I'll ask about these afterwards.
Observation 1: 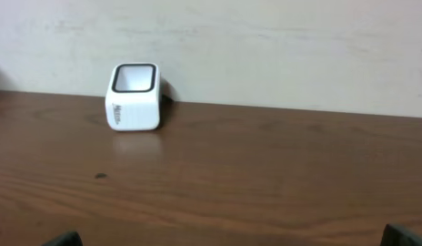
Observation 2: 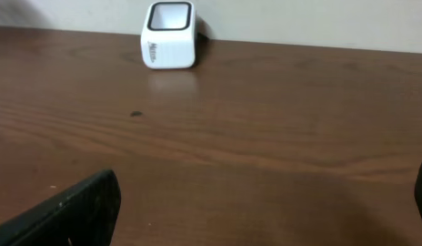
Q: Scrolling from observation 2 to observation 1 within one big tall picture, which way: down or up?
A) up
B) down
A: A)
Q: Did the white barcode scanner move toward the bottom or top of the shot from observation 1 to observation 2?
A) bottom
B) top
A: B)
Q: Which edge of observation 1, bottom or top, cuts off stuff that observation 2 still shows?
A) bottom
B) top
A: A)
